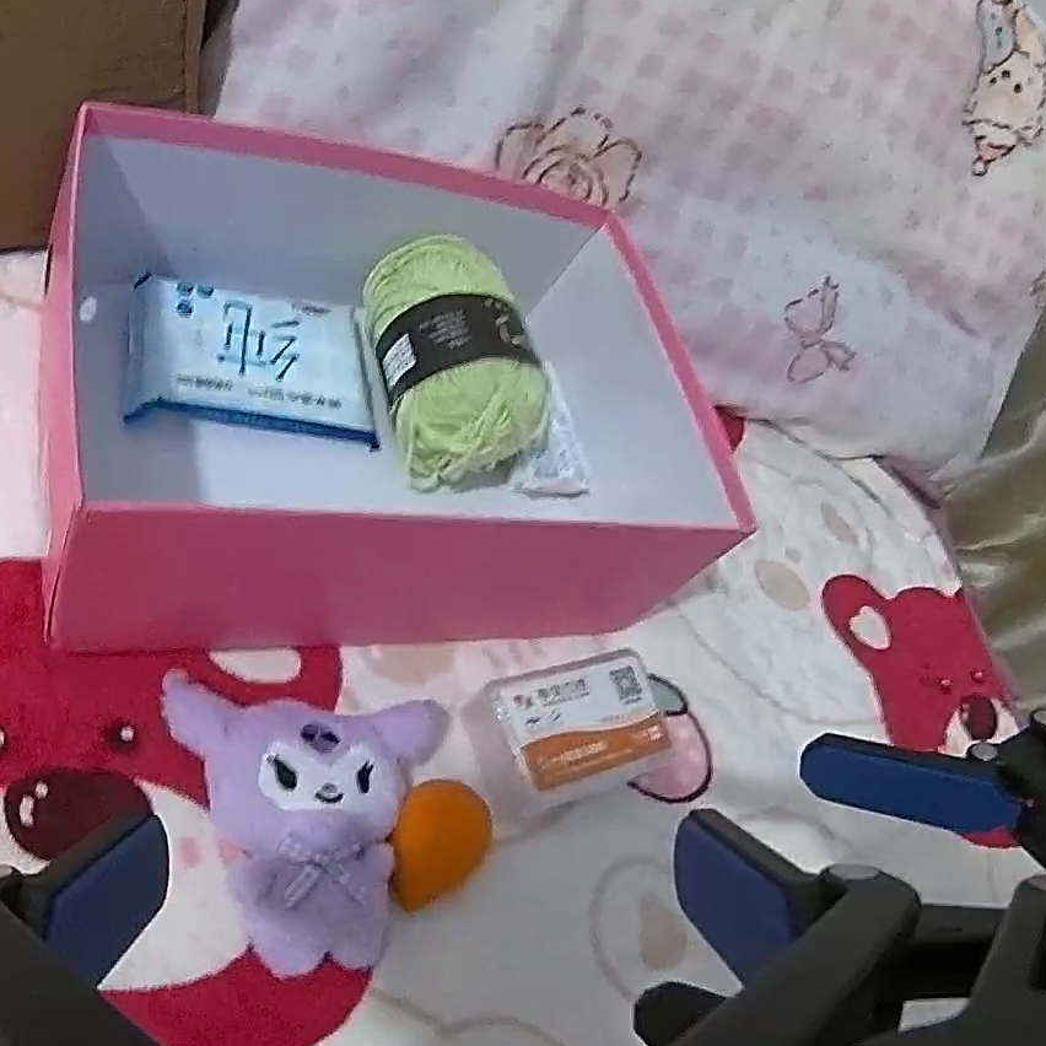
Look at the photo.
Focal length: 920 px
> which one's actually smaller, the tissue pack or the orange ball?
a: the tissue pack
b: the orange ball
b
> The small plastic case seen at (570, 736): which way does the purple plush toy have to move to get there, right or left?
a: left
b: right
b
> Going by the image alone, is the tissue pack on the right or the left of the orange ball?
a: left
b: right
a
